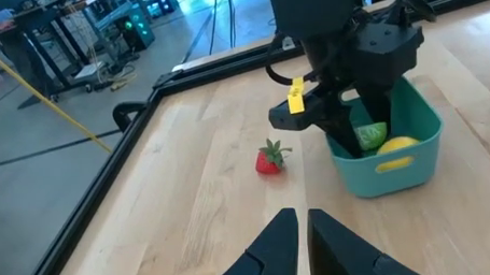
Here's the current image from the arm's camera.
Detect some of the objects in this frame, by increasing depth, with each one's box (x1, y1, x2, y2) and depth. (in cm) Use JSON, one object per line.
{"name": "red strawberry", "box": [255, 140, 292, 174], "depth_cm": 40.9}
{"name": "black computer tower", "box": [115, 8, 155, 52], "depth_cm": 434.3}

